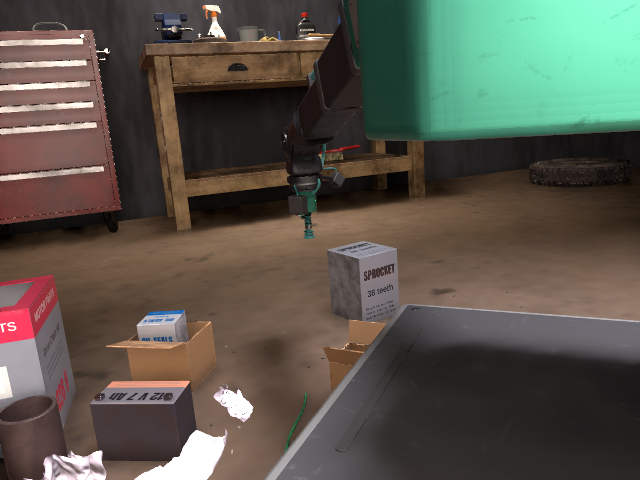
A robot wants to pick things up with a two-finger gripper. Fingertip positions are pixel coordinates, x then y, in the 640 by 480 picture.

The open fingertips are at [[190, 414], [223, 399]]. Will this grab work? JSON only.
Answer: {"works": false, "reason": "misses"}

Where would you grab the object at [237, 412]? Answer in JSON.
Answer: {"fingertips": [[215, 417], [252, 402]]}

